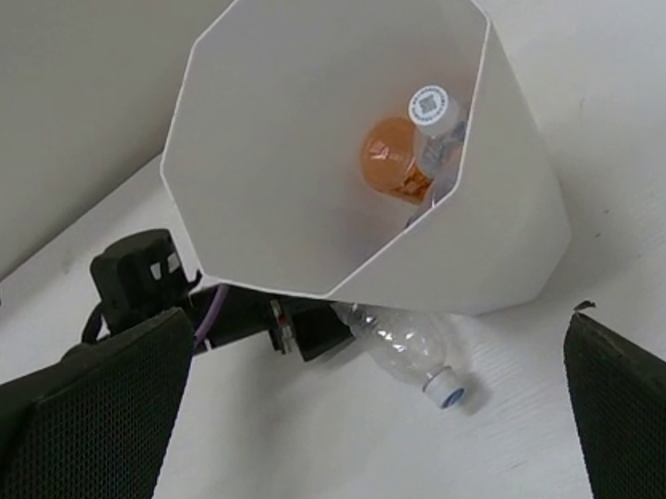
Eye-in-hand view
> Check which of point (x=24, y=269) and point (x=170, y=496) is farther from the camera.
point (x=24, y=269)
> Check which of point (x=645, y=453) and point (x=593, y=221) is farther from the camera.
point (x=593, y=221)
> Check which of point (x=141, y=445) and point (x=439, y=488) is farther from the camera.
point (x=439, y=488)
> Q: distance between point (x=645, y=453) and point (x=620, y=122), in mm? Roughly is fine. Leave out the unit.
505
